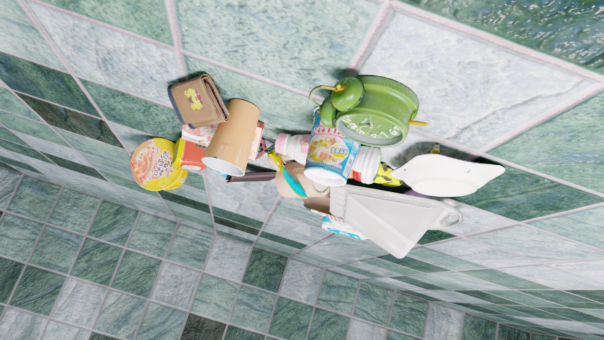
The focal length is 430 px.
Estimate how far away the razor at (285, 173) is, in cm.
90.2
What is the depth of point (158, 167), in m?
1.10
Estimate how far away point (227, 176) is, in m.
1.16
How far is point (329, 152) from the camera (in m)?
0.66
